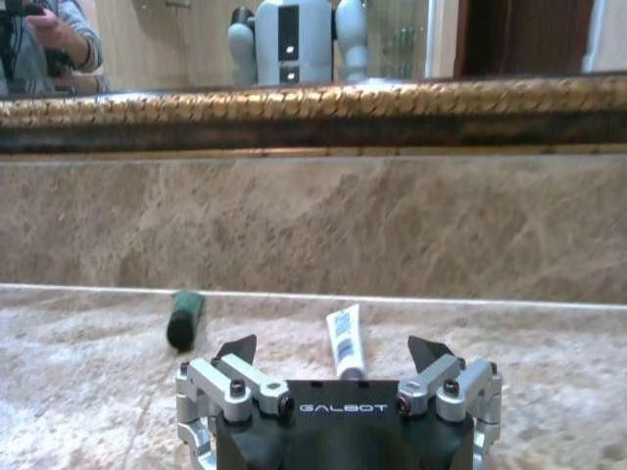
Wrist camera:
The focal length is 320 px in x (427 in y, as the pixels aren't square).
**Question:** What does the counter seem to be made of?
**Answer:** It seems to be made of marble or a similar stone.

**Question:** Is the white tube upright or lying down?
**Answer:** The white tube is lying down.

**Question:** Check whether the distance from the camera to the short green stick near [184, 317] is below 130 mm. (Y/N)
**Answer:** N

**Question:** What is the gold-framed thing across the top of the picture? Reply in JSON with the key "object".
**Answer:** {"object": "mirror"}

